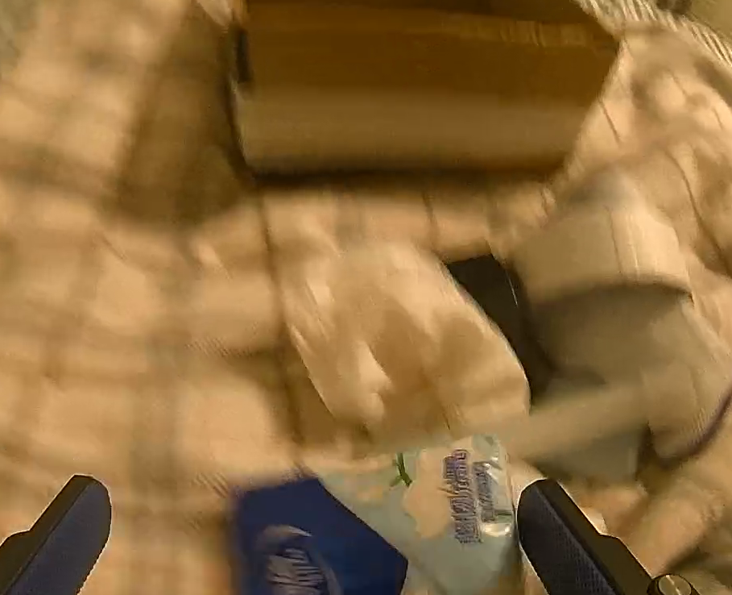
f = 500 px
### How far back from the lens is pixel [116, 580]? In cm, please.
11.4 centimeters

### How far back from the lens is pixel [160, 542]? In cm, please.
12.9 centimeters

### How far back from the lens is pixel [289, 187]? In cm, please.
24.6 centimeters

### How far back from the lens is pixel [667, 335]? In cm, please.
15.6 centimeters

